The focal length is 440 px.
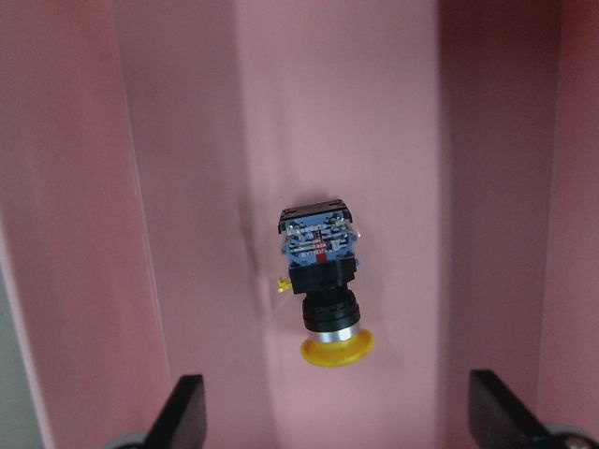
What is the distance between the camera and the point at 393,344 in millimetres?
251

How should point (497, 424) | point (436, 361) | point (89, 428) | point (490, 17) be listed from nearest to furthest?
point (497, 424)
point (89, 428)
point (490, 17)
point (436, 361)

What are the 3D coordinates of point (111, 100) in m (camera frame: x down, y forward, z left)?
(-0.059, 0.205, 0.090)

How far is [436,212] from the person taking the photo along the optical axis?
0.234 m

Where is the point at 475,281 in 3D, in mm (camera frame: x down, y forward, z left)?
(32, 243, -97)

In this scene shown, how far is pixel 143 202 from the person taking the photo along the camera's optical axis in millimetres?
230

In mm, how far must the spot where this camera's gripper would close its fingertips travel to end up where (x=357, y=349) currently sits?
61

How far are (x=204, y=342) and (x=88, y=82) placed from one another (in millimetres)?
147

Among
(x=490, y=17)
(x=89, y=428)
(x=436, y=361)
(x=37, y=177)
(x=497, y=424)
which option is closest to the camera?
(x=497, y=424)

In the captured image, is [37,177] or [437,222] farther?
[437,222]

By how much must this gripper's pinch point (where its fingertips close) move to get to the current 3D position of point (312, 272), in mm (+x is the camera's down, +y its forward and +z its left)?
(-34, 50, 7)

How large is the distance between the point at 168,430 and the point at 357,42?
0.187 metres

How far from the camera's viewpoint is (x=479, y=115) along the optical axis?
0.733ft

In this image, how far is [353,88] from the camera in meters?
0.219

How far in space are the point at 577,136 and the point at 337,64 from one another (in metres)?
0.123

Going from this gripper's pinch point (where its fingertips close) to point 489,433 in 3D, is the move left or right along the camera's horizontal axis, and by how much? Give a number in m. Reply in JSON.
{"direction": "right", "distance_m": 0.044}

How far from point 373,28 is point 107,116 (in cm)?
13.4

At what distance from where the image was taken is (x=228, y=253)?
237 mm

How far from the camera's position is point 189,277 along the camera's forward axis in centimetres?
24.0

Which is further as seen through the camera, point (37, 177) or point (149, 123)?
point (149, 123)

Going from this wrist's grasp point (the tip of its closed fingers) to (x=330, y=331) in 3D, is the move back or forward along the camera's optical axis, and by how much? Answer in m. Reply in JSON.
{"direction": "forward", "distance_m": 0.055}

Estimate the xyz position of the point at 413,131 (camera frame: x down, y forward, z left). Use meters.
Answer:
(-0.048, 0.224, -0.058)

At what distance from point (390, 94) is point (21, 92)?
159 millimetres

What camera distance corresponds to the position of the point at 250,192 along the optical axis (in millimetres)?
230

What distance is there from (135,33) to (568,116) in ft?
0.715

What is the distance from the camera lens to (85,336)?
0.566 ft

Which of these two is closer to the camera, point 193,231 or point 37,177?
point 37,177
